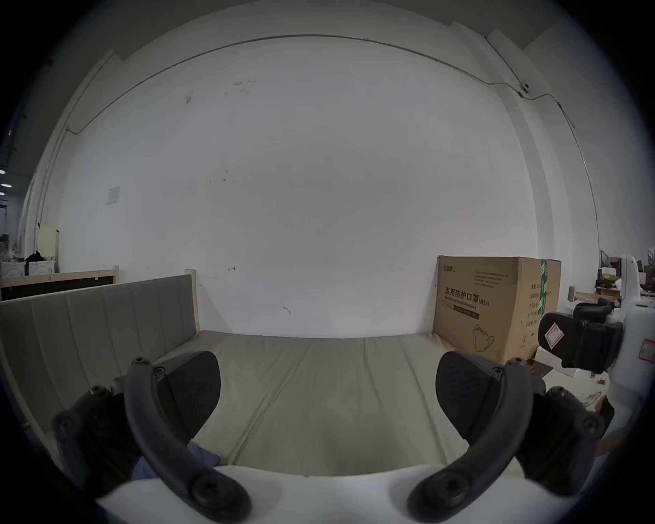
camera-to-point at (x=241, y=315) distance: 1.070 meters
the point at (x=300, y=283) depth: 1.083 meters
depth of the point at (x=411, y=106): 1.053 meters
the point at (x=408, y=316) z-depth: 1.118 meters
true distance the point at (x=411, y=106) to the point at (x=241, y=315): 1.879 meters
